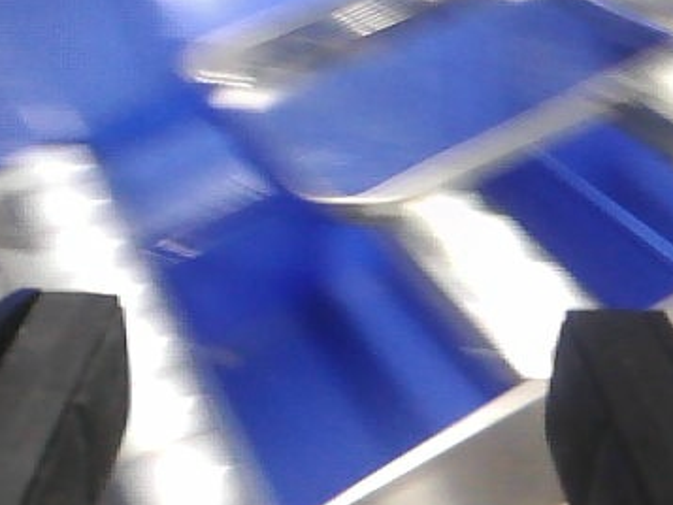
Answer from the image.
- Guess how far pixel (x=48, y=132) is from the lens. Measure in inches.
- 19.2 inches
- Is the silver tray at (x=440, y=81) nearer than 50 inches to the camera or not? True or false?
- true
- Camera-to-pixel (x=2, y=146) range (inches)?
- 18.7 inches
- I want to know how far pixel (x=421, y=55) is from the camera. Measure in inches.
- 20.0 inches
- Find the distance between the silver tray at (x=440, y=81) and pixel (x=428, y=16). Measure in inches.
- 2.9 inches
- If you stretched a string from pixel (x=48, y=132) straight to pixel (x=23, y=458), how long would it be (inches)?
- 16.6 inches
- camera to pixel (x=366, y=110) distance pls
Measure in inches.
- 18.7 inches
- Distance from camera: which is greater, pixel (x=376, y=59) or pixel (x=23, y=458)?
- pixel (x=376, y=59)
